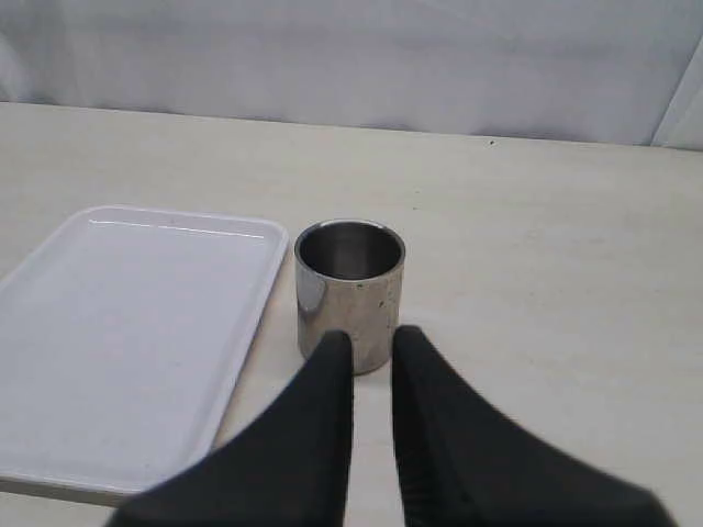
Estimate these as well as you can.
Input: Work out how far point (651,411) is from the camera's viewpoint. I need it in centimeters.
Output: 34 cm
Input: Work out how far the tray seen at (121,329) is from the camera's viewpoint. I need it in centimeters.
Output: 37 cm
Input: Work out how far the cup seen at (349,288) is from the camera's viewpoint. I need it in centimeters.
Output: 32 cm
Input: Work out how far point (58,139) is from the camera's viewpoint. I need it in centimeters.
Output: 61 cm
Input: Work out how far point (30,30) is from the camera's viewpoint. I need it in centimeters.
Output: 68 cm
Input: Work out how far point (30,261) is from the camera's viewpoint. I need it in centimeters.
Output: 42 cm
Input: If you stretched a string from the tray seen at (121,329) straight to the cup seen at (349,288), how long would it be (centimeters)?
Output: 17 cm
